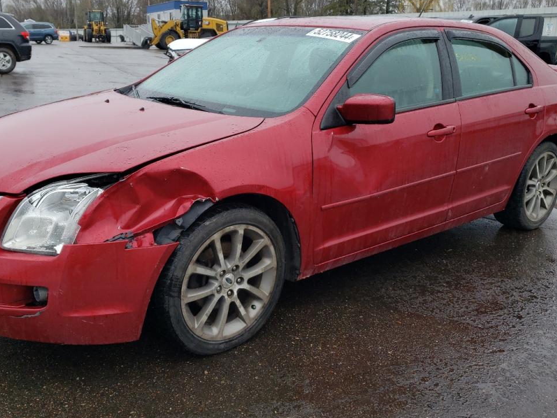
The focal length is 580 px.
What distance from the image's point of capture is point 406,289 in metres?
3.72

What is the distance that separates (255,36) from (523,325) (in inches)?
95.6

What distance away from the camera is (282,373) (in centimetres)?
275

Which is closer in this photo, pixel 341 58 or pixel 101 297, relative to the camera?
pixel 101 297

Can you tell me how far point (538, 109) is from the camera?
14.3 feet

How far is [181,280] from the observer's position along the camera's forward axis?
2.57m

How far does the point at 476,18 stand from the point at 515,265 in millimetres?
10602

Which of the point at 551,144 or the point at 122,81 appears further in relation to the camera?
the point at 122,81

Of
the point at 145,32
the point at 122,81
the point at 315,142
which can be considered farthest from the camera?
the point at 145,32

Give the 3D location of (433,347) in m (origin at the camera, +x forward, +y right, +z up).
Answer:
(3.06, 0.80, -0.71)

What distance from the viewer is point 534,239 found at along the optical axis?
4.71 meters

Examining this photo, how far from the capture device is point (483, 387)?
2.74m

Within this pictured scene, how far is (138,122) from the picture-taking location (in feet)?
9.50

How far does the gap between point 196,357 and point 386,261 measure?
1.80 m

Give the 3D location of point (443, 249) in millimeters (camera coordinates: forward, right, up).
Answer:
(4450, 1242, -306)

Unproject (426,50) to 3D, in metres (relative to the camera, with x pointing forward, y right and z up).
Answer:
(3.69, 0.94, 1.00)

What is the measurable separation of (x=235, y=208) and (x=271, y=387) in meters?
0.82

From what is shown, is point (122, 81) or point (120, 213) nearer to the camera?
point (120, 213)

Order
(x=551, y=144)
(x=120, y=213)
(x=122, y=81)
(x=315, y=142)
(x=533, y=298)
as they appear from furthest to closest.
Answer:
(x=122, y=81)
(x=551, y=144)
(x=533, y=298)
(x=315, y=142)
(x=120, y=213)

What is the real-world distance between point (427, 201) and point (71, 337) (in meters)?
2.29

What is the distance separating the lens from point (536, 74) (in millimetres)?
4468

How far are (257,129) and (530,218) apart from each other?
2.86 m

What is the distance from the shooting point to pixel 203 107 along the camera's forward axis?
3176mm
